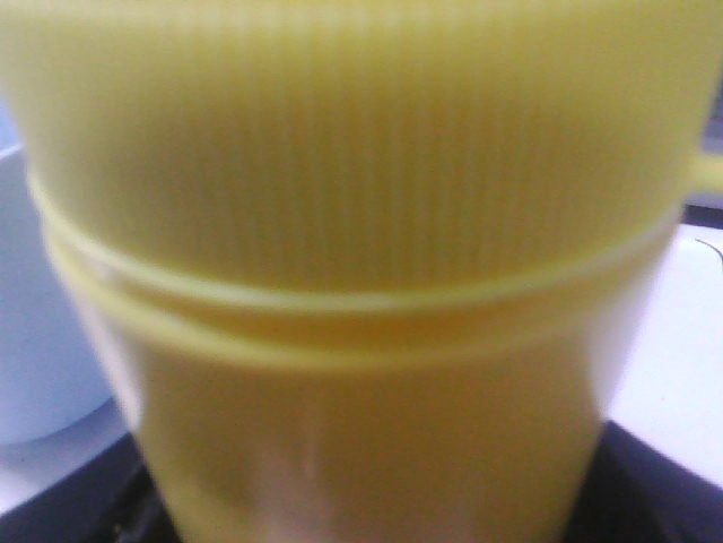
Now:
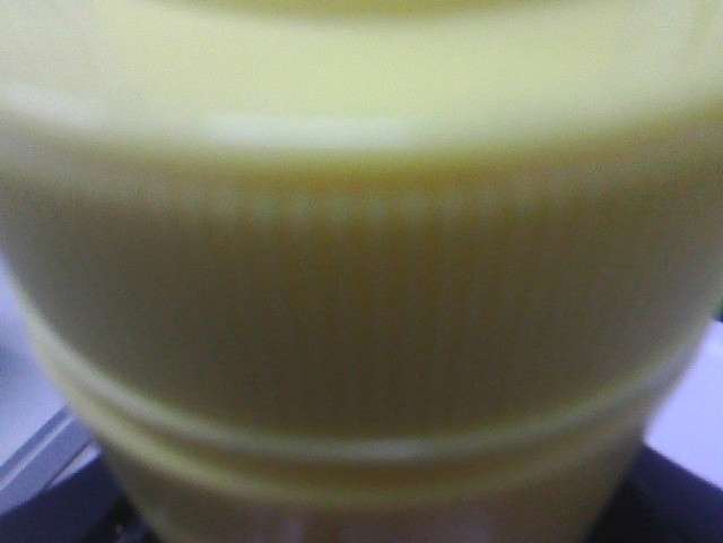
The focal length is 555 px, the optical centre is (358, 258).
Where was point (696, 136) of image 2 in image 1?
out of view
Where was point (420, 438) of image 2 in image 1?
moved
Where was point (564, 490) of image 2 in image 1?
on the gripper
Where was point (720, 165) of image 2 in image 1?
out of view
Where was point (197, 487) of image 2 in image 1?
on the gripper
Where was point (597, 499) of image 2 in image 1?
on the gripper
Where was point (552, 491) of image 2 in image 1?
on the gripper
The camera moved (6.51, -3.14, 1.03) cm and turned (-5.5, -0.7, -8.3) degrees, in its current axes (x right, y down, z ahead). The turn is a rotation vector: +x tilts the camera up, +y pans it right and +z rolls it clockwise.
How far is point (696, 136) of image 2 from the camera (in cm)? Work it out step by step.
Match in image 1: out of view, so can't triangulate
Depth ≈ 20.7 cm
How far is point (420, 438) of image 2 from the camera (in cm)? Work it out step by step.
Match in image 1: it moved, so can't triangulate
Depth ≈ 8.2 cm
